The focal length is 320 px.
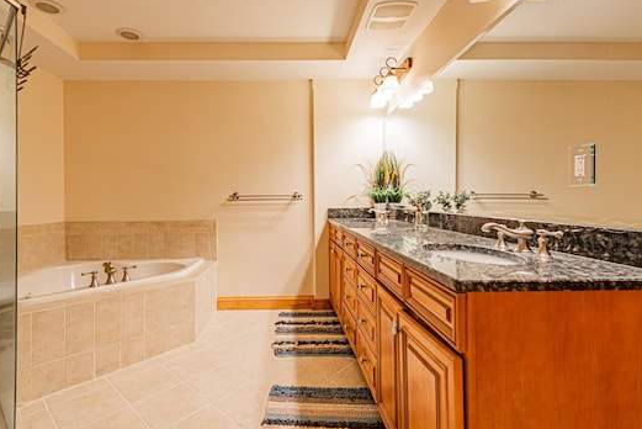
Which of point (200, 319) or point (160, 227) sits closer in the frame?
point (200, 319)

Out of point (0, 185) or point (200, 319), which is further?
point (200, 319)

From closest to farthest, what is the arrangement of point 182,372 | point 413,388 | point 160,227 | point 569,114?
point 413,388, point 569,114, point 182,372, point 160,227

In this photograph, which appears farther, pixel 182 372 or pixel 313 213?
pixel 313 213

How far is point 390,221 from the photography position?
2.80 meters

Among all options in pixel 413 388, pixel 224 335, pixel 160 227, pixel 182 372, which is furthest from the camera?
pixel 160 227

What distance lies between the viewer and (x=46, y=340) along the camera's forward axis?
167 centimetres

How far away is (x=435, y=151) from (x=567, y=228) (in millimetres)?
1309

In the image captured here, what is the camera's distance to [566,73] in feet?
4.12

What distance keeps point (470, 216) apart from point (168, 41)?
2625 mm

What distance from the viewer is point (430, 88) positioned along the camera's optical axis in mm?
2298

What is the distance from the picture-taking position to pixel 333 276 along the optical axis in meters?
2.86

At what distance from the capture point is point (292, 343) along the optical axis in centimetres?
232

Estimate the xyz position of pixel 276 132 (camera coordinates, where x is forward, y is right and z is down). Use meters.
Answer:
(3.12, -0.44, -0.79)

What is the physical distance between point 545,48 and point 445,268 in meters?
1.04

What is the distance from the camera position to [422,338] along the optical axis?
3.17ft

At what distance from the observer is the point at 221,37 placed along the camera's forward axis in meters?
2.56

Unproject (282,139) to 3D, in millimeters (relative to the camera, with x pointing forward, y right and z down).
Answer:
(3122, -383, -721)

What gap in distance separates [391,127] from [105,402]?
113 inches

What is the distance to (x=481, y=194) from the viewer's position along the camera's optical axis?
1792 mm

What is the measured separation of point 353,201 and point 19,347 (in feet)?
8.51

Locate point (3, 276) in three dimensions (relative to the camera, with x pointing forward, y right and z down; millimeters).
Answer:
(1343, -1431, 280)

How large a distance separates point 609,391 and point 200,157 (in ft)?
10.1
